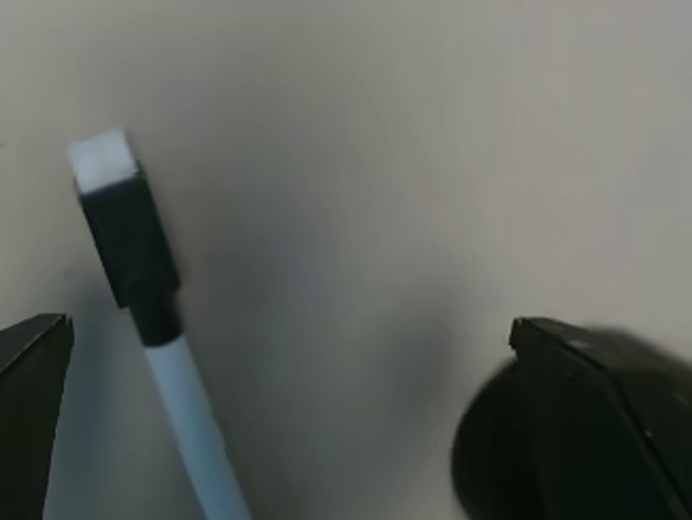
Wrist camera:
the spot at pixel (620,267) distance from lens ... 20.1 cm
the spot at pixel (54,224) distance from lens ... 14.9 cm
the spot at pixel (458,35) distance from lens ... 16.6 cm
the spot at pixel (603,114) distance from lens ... 18.5 cm
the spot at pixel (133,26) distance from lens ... 14.3 cm
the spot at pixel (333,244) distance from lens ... 17.2 cm
